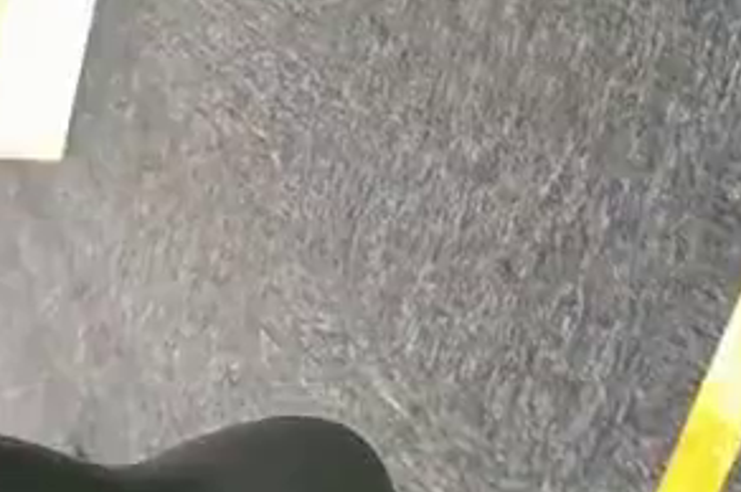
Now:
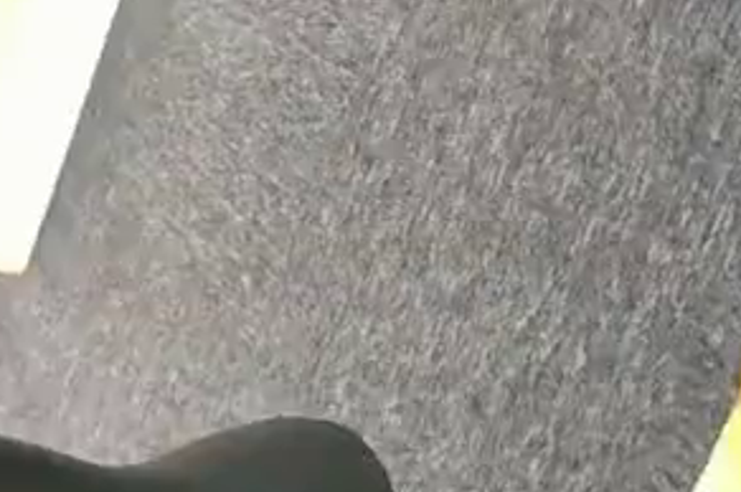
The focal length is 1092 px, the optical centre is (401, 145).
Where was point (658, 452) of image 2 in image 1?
[683, 307]
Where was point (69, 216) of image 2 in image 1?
[98, 102]
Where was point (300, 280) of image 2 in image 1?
[327, 154]
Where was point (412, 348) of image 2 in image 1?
[441, 217]
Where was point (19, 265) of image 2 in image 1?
[56, 152]
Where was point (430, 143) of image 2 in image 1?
[443, 11]
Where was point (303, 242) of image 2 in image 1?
[326, 117]
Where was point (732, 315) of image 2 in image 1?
out of view
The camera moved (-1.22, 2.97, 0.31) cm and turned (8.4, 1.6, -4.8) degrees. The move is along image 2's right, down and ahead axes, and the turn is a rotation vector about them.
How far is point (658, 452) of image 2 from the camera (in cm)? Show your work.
Match in image 1: (683, 307)
Lens distortion: small
With the camera's turn undone = (683, 307) rotated by (-8.4, -1.6, 4.8) degrees = (638, 496)
Shift in y = 496 - 452 = 44 px
Pixels from centre = 496 - 145 = 351 px
Depth = (focal length · move down - pixels from centre · move ahead) / shift = (1092 · 2.97 - 351 · 0.31) / 44 = (3243.24 - 108.81) / 44 = 3134.43 / 44 = 71.2 cm
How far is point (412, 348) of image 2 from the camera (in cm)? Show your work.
Match in image 1: (441, 217)
Lens distortion: small
With the camera's turn undone = (441, 217) rotated by (-8.4, -1.6, 4.8) degrees = (398, 382)
Shift in y = 382 - 348 = 34 px
Pixels from centre = 382 - 145 = 237 px
Depth = (focal length · move down - pixels from centre · move ahead) / shift = (1092 · 2.97 - 237 · 0.31) / 34 = (3243.24 - 73.47) / 34 = 3169.77 / 34 = 93.2 cm
